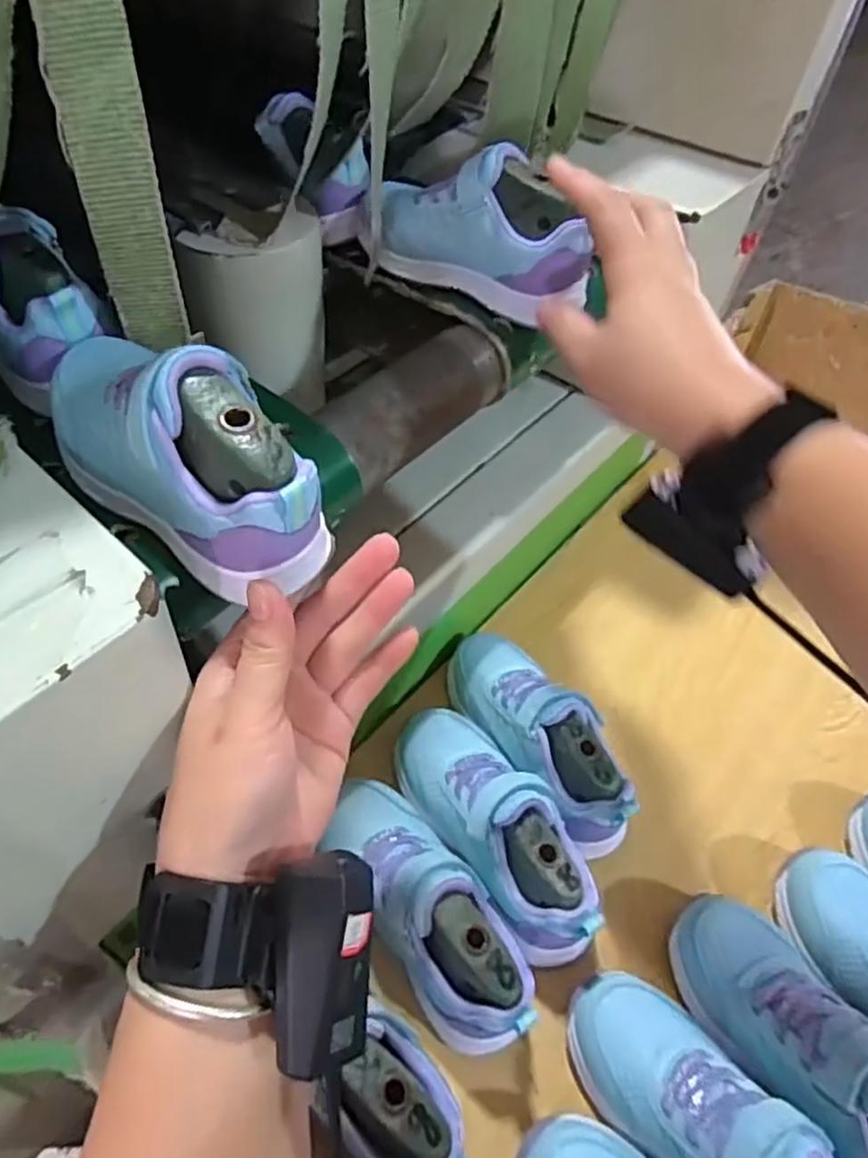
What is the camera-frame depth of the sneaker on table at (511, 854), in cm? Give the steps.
Edges: (416, 714), (589, 944)
Real size parallel to the image plane ≈ 18.7 cm
Size in pixels = √((589 − 416)² + (944 − 714)²) = 288 px
Focal length ≈ 710 px
Distance = focal length × real size ÷ size in pixels = 710 × 18.7 ÷ 288 = 46.1 cm
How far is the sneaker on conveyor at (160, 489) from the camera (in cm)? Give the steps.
Edges: (64, 354), (328, 561)
Real size parallel to the image plane ≈ 15.1 cm
Size in pixels = √((328 − 64)² + (561 − 354)²) = 335 px
Distance = focal length × real size ÷ size in pixels = 710 × 15.1 ÷ 335 = 32.0 cm
